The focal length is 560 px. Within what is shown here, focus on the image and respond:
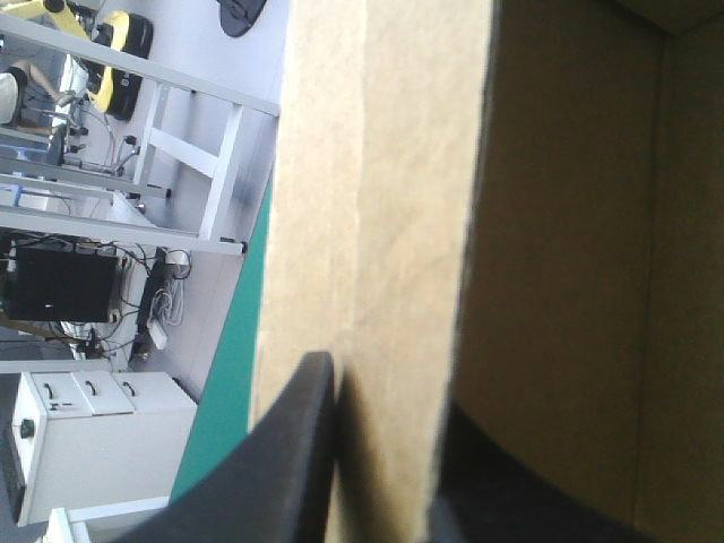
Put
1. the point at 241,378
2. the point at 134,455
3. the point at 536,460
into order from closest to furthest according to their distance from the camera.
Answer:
1. the point at 536,460
2. the point at 241,378
3. the point at 134,455

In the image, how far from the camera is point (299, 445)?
81 millimetres

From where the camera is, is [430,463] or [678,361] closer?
[430,463]

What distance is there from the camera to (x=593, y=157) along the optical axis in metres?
0.187

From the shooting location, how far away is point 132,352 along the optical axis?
7.861ft

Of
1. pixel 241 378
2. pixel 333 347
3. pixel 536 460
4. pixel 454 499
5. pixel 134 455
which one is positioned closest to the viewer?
pixel 454 499

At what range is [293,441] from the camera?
8.2 centimetres

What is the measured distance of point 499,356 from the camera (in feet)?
0.548

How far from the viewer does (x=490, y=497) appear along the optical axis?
66mm

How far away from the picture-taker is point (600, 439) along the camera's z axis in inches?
7.21

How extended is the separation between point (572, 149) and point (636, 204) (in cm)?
3.2

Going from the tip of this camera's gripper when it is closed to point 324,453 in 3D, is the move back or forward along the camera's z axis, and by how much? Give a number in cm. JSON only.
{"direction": "back", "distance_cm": 3.0}

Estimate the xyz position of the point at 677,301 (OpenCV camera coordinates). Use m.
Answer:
(0.105, 0.019, 0.185)

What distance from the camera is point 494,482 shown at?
0.070 m

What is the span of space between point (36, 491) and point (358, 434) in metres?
2.039

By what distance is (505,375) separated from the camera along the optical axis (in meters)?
0.168

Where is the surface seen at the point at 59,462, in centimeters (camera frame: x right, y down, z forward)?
(-91.8, 67.4, 174.2)

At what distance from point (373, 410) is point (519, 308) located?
99 mm

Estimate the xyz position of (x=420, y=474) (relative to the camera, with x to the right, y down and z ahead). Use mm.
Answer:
(8, 30, 73)

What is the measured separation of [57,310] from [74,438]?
2.312 feet

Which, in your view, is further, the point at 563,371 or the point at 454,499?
the point at 563,371

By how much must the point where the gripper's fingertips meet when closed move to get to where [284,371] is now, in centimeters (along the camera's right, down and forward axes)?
(-1.8, -0.2, 0.8)

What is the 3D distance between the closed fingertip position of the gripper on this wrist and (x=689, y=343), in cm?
12.1

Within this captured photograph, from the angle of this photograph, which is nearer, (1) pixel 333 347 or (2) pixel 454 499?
(2) pixel 454 499

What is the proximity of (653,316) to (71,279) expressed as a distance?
2.443 metres

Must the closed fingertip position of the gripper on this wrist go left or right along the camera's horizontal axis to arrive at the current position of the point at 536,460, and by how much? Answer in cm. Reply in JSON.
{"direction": "right", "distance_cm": 5.2}

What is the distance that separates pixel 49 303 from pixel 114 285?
25.0cm
